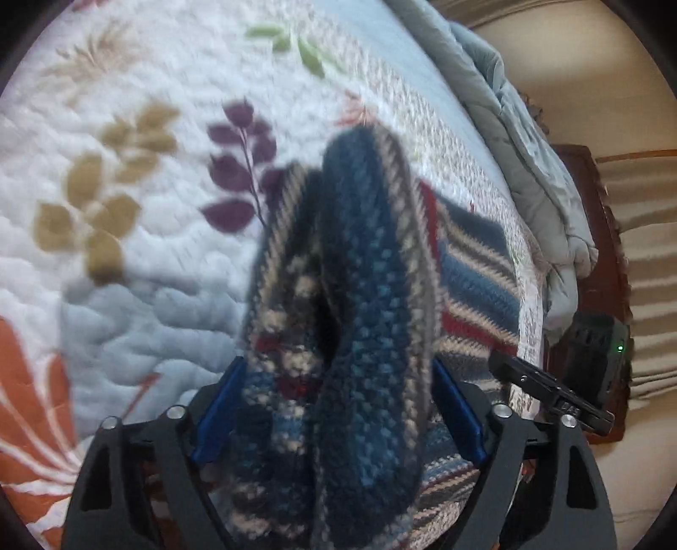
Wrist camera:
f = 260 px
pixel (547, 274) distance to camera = 0.770 meters
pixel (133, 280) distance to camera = 0.081 meters
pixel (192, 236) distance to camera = 0.102 meters
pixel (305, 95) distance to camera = 0.164 meters
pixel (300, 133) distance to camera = 0.157 meters
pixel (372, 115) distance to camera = 0.230 meters
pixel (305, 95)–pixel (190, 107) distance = 0.101 meters
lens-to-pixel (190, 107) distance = 0.099 meters
